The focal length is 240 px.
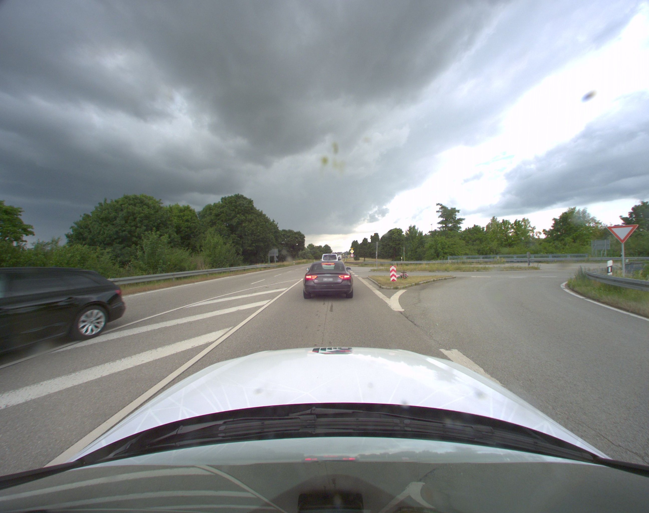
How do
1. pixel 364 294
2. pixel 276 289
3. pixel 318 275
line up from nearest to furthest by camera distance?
pixel 318 275, pixel 364 294, pixel 276 289

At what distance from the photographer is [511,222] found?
4908 cm

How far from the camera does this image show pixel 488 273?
66.7 ft

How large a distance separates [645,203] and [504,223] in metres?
17.3

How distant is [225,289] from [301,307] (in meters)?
6.16

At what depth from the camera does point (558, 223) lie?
41.1 m

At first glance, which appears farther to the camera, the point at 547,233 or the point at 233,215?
the point at 547,233

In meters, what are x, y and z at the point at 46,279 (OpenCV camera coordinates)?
(-5.06, 0.44, 4.35)

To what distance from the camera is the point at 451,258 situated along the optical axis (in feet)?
114

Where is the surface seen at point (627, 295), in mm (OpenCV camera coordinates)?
(9315, 1243, 7578)

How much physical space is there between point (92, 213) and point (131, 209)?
17.7 ft

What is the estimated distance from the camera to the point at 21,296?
3.60 m

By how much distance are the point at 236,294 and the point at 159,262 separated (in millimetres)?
9261

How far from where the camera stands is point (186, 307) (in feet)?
25.2

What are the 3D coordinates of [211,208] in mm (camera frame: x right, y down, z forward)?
(-19175, -7582, 39795)

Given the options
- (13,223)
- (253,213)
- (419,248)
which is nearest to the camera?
(13,223)

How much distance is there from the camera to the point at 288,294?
33.1 feet

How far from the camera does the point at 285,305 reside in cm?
766

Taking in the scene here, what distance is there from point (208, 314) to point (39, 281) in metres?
3.17

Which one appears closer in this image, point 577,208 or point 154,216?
point 154,216

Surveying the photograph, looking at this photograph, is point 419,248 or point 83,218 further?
point 419,248

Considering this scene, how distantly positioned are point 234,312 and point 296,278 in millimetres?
11244

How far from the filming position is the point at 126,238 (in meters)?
28.0
